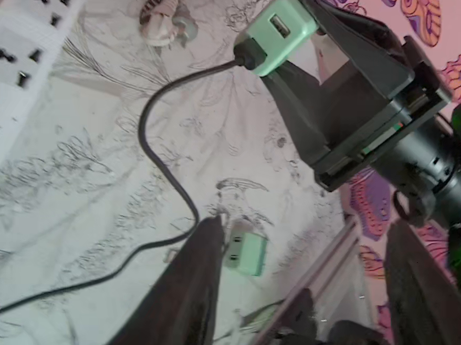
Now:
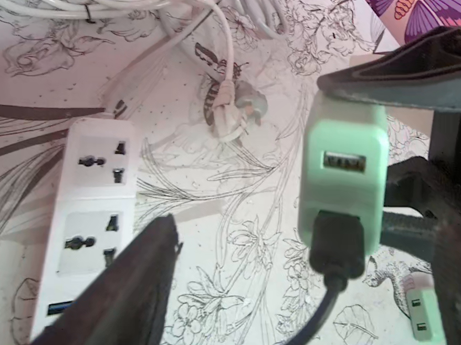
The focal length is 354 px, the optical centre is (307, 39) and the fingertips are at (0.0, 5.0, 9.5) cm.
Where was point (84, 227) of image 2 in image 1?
[11, 44]
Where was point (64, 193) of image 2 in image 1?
[4, 9]
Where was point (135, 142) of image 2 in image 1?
[79, 2]
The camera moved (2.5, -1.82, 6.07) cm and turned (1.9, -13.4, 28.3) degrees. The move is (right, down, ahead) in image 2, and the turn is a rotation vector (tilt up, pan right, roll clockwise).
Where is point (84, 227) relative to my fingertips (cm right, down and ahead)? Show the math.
In image 1: (11, 44)
Lens distortion: small
Without the rotation = (11, 44) rotated by (-1.9, 13.4, -28.3) degrees = (160, 157)
Disparity in x = 160 - 84 = 76 px
Pixels from centre = 160 - 307 = -147 px
Depth = (focal length * move right - pixels from centre * move ahead) / disparity = (354 * 2.5 - (-147) * 6.07) / 76 = (885 - (-892.29)) / 76 = 1777.29 / 76 = 23.4 cm
Right of the camera ≈ -14.7 cm
Down from the camera ≈ 11.7 cm
From the fingertips = (right, down, depth) - fingertips = (-14.7, 11.7, 23.4) - (0.0, 5.0, 9.5) = (-14.7, 6.7, 13.9) cm
Between the fingers? no
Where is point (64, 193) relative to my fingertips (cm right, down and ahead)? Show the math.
In image 1: (4, 9)
Lens distortion: small
Without the rotation = (4, 9) rotated by (-1.9, 13.4, -28.3) degrees = (143, 132)
Disparity in x = 143 - 64 = 79 px
Pixels from centre = 143 - 307 = -164 px
Depth = (focal length * move right - pixels from centre * move ahead) / disparity = (354 * 2.5 - (-164) * 6.07) / 79 = (885 - (-995.48)) / 79 = 1880.48 / 79 = 23.8 cm
Right of the camera ≈ -16.3 cm
Down from the camera ≈ 9.8 cm
From the fingertips = (right, down, depth) - fingertips = (-16.3, 9.8, 23.8) - (0.0, 5.0, 9.5) = (-16.3, 4.8, 14.3) cm
Between the fingers? no
